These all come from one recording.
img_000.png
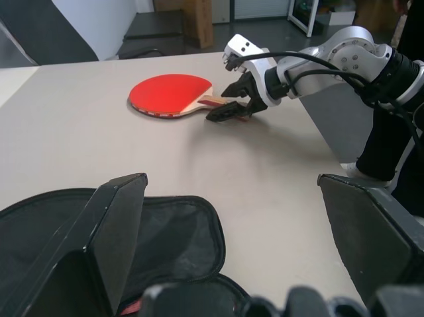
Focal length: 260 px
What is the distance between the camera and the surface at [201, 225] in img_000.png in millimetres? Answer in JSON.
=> {"estimate_mm": 281}
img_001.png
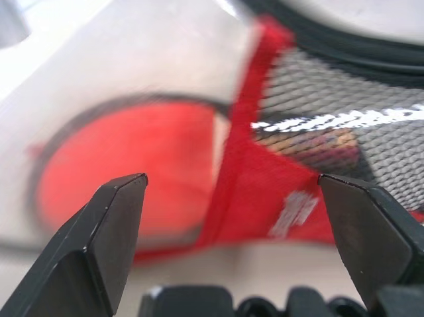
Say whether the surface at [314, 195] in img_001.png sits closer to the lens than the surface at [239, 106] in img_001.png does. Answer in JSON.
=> {"estimate": false}
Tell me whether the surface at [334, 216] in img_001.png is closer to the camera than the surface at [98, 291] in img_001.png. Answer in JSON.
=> {"estimate": false}
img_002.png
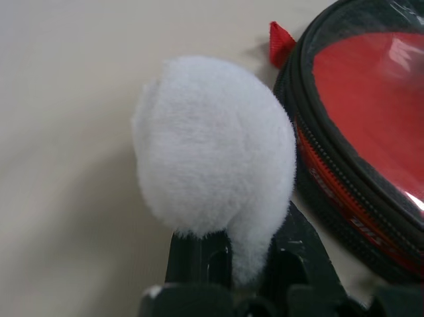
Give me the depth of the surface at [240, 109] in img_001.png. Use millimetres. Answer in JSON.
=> {"estimate_mm": 86}
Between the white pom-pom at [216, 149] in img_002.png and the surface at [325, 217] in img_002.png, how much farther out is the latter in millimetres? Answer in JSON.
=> {"estimate_mm": 47}
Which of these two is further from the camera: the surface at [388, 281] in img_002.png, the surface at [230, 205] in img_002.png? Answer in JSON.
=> {"estimate": "surface at [388, 281] in img_002.png"}
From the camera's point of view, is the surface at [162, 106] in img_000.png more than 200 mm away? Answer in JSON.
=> {"estimate": true}
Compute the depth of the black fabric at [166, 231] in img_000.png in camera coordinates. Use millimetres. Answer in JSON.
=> {"estimate_mm": 277}
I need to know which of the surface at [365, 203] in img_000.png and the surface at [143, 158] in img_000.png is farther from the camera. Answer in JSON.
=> {"estimate": "surface at [143, 158] in img_000.png"}
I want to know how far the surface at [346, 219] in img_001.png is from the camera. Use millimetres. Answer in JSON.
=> {"estimate_mm": 85}
